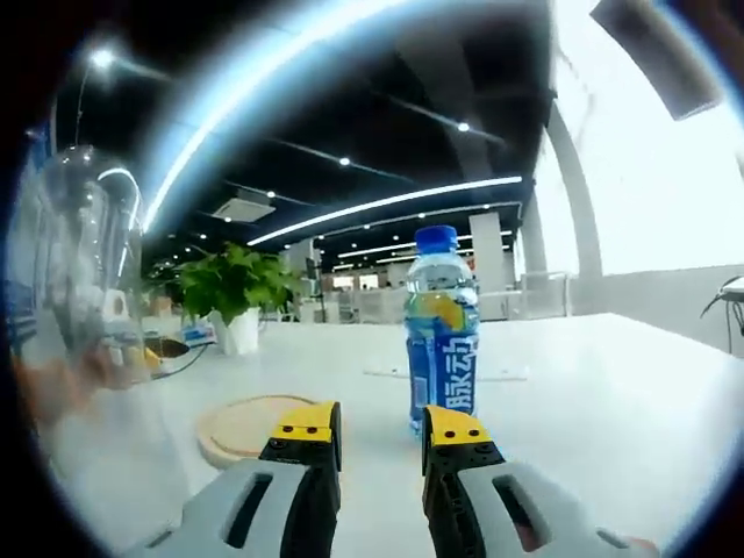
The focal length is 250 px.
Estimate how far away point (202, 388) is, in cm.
32.3
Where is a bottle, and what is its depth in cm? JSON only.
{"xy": [443, 320], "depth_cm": 19.7}
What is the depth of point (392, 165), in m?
3.252
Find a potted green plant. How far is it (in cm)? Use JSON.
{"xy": [236, 281], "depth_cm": 54.9}
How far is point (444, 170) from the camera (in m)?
3.396
